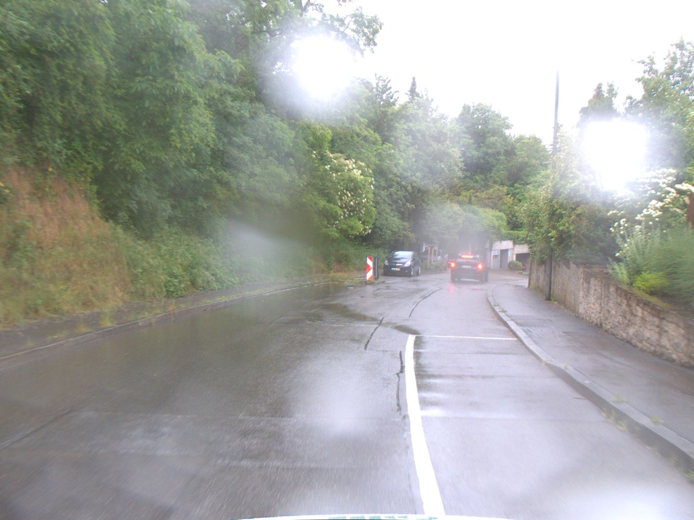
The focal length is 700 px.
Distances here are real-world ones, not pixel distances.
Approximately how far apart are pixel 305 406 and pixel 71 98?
11.1 meters

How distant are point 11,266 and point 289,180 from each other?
18.2m

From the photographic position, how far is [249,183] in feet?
91.1

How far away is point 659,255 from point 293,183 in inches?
847

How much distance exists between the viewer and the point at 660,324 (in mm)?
10167

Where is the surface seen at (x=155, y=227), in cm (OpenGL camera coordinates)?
(-563, 90, -2057)

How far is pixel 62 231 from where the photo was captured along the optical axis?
1500cm

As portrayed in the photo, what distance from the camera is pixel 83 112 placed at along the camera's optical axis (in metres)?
15.8

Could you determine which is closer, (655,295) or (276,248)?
(655,295)

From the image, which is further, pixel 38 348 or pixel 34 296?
pixel 34 296

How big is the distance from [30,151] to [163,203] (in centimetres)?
662

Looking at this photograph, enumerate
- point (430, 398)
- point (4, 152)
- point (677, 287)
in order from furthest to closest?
1. point (4, 152)
2. point (677, 287)
3. point (430, 398)

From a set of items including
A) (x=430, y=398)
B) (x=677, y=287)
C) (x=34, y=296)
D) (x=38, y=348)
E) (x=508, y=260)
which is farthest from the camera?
(x=508, y=260)

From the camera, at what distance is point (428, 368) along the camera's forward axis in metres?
9.45

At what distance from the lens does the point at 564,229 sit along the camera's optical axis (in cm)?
1649

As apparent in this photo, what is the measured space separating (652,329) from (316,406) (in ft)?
19.9

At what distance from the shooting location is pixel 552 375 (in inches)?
354

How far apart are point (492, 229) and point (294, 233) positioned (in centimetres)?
4513

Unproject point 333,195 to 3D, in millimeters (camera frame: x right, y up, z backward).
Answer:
(-661, 2981, -34051)

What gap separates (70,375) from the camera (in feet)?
47.2

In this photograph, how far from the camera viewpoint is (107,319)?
39.8ft

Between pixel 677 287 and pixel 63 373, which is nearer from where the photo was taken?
pixel 677 287

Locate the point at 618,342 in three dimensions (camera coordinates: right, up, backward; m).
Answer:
(4.53, -1.32, -11.71)
